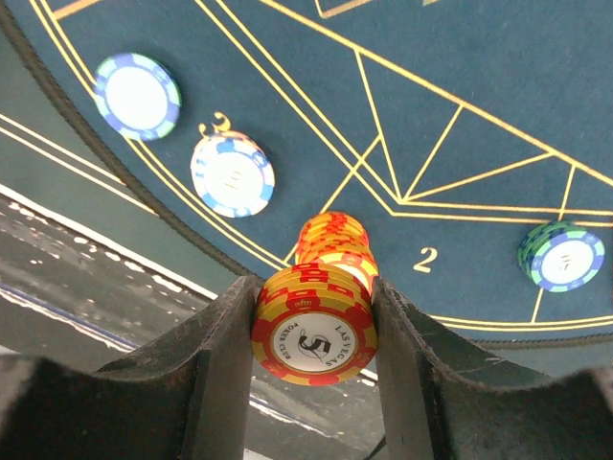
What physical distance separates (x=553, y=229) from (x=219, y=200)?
0.599 ft

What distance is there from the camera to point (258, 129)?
21.8 cm

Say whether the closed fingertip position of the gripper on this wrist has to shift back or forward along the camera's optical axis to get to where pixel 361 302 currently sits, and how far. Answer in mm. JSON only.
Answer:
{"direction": "back", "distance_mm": 19}

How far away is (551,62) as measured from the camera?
0.196m

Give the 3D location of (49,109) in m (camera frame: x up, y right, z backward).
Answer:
(0.063, -0.134, -0.220)

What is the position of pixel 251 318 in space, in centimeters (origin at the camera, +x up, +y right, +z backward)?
(-2.6, -1.6, -12.3)

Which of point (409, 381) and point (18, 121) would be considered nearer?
point (409, 381)

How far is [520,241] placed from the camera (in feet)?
0.790

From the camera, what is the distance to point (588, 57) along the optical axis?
0.638 feet

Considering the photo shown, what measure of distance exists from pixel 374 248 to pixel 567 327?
14.5 cm

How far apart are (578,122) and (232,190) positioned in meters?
0.180

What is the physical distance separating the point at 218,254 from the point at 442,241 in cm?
13.4

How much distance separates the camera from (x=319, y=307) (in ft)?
0.406

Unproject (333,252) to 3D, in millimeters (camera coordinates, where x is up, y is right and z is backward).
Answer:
(-10, 13, -193)

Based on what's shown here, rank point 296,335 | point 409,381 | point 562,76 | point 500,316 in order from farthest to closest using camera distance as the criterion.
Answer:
1. point 500,316
2. point 562,76
3. point 296,335
4. point 409,381

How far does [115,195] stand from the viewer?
0.798 ft

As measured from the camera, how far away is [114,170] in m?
0.230

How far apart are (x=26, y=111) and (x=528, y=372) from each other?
10.07 inches

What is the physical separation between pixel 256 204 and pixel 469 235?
0.410ft

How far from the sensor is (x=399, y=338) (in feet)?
0.311

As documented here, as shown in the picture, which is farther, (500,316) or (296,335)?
(500,316)

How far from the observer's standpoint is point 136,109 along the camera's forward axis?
202 mm

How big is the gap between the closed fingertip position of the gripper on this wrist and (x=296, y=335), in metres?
0.022

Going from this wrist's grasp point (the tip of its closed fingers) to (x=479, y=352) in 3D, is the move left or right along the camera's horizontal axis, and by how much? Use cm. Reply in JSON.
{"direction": "right", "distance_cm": 3.2}

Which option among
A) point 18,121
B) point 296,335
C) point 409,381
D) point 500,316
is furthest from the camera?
point 500,316

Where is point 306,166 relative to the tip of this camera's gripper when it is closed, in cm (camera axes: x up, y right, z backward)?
(6.2, -0.2, -7.8)

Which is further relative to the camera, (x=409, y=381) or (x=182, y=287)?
(x=182, y=287)
